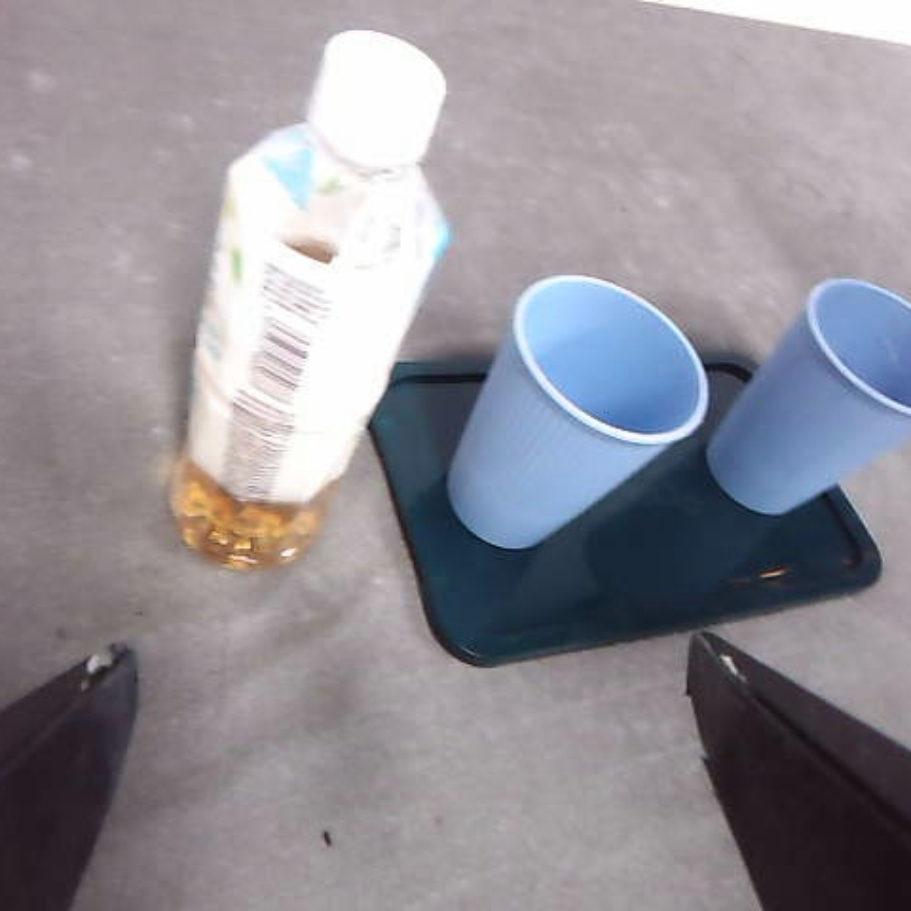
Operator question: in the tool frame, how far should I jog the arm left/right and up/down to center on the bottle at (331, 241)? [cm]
The gripper should go 2.4 cm left and 4.4 cm up.

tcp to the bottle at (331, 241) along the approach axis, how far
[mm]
133 mm more.

